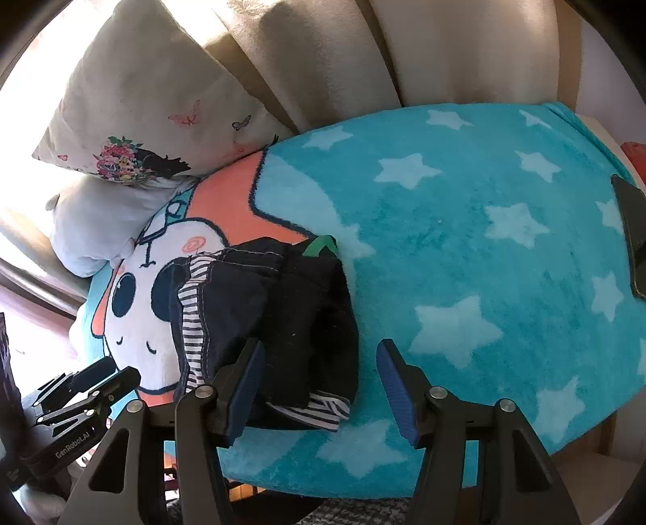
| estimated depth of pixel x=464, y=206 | 18.5 centimetres |
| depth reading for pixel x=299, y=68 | 23.1 centimetres |
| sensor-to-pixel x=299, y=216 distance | 24.7 centimetres |
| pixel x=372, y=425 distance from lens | 14.7 centimetres |
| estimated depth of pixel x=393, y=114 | 26.1 centimetres |
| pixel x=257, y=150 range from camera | 32.9 centimetres |
